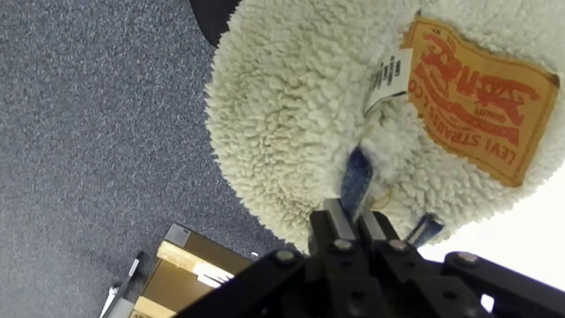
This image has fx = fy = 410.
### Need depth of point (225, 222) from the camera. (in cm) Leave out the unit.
210.7

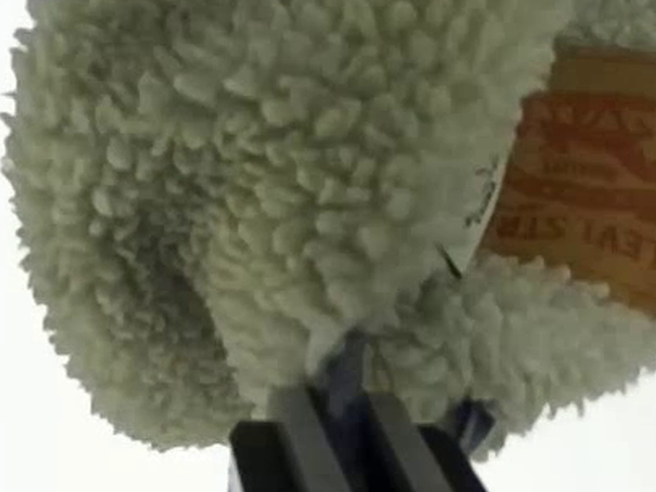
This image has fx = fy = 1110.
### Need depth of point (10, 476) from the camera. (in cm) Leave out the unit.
115.8

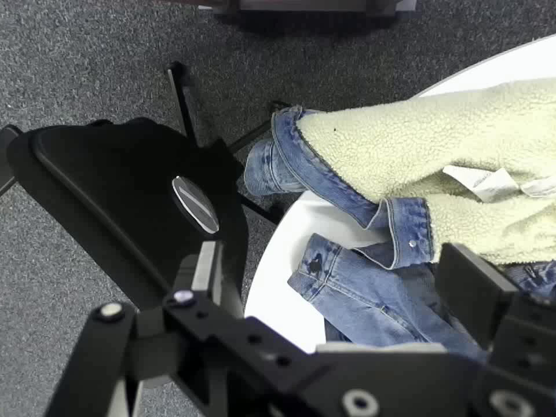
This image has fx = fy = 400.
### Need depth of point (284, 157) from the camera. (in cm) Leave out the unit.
56.1

